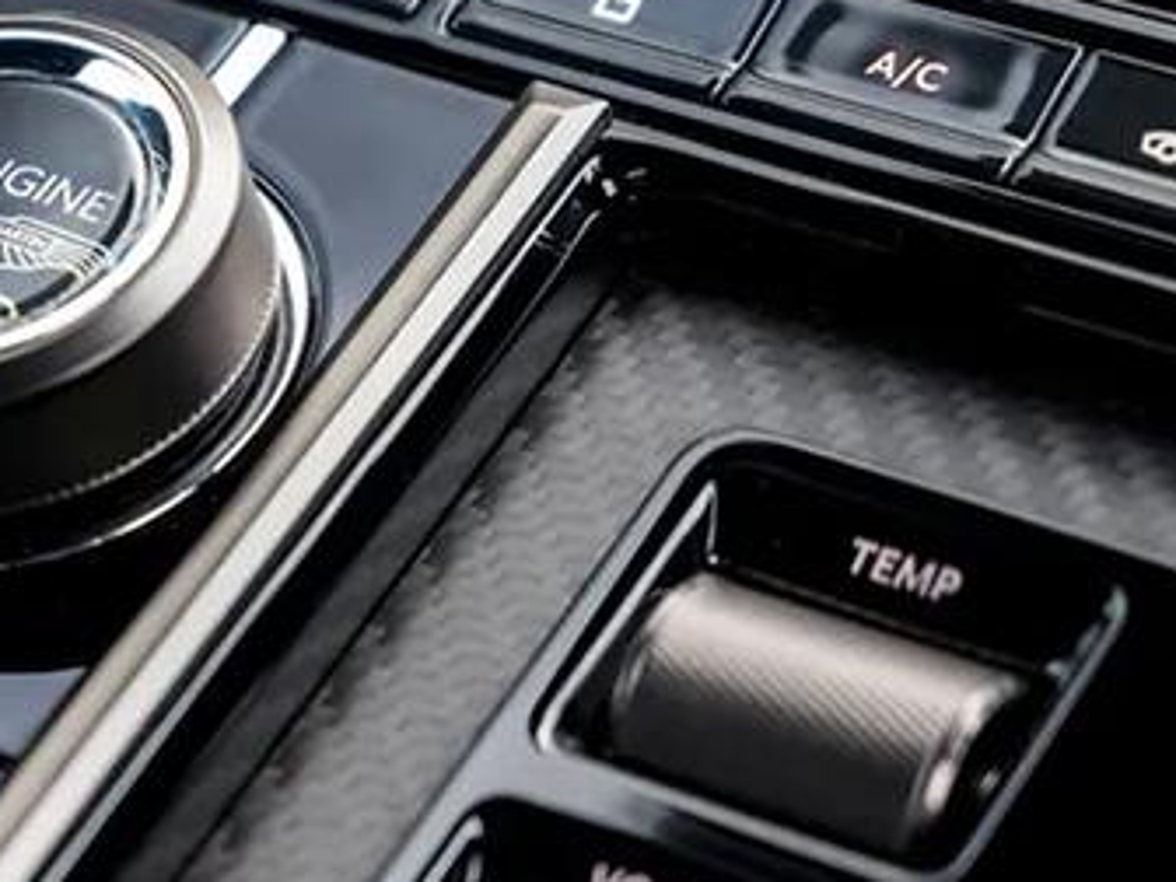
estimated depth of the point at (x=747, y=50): 48.0 cm
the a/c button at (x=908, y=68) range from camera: 47.5 cm
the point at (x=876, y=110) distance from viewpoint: 47.3 cm
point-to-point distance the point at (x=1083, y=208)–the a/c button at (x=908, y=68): 2.3 cm
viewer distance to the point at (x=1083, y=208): 46.2 cm
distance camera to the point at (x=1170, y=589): 44.5 cm
